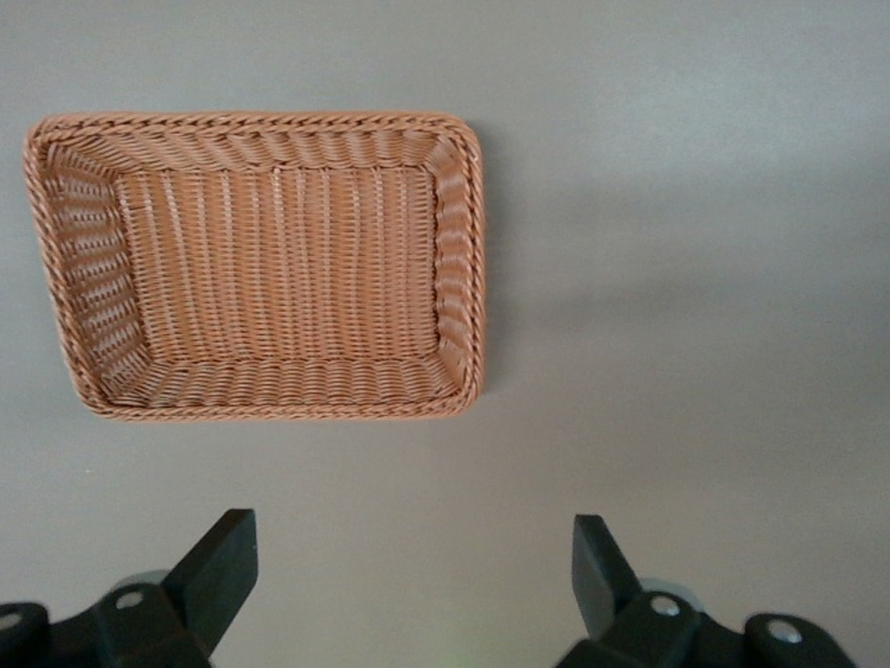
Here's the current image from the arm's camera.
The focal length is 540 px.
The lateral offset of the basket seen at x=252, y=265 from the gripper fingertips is 0.167m left.
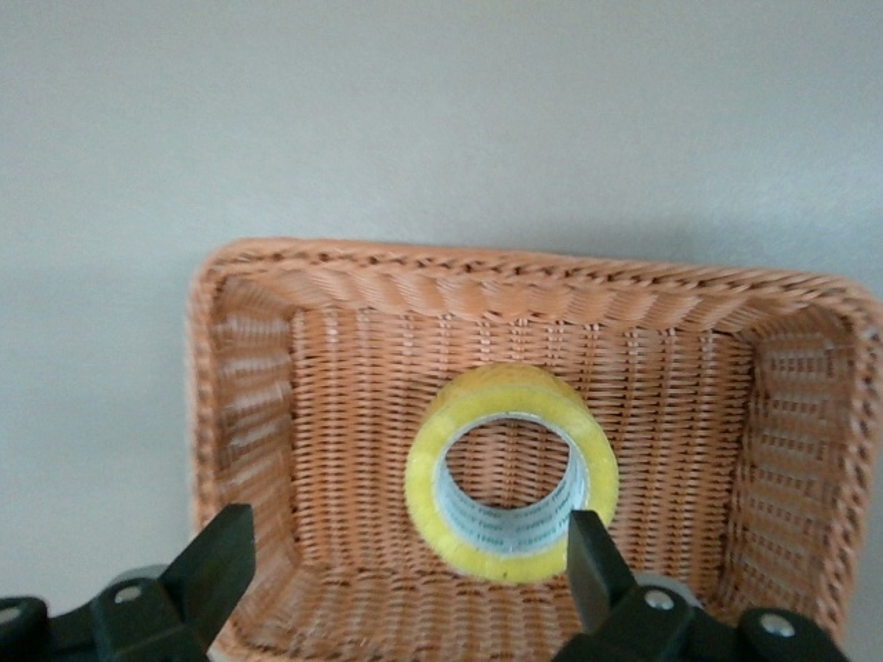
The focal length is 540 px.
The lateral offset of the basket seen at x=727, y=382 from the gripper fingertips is 0.176m right.
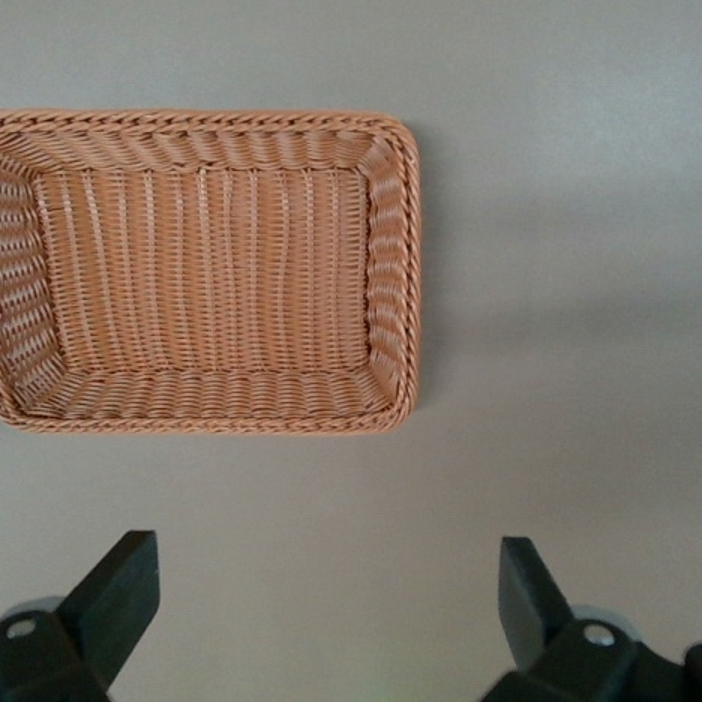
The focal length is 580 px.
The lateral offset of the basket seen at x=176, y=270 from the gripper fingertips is 0.152m left.
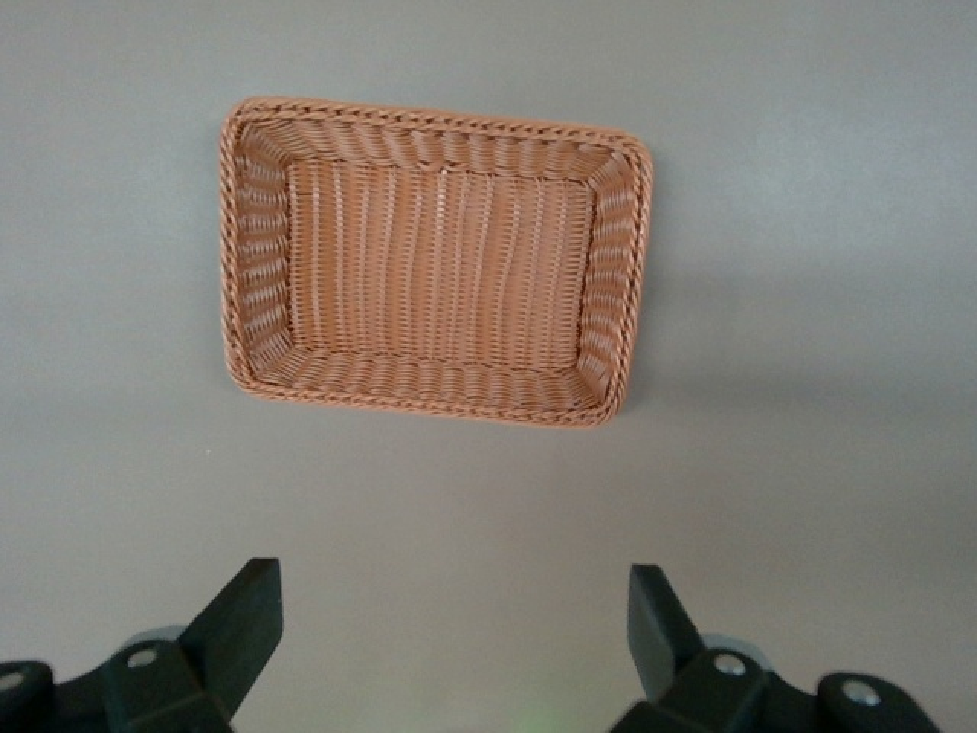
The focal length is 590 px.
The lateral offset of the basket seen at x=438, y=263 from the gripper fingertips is 0.040m left.
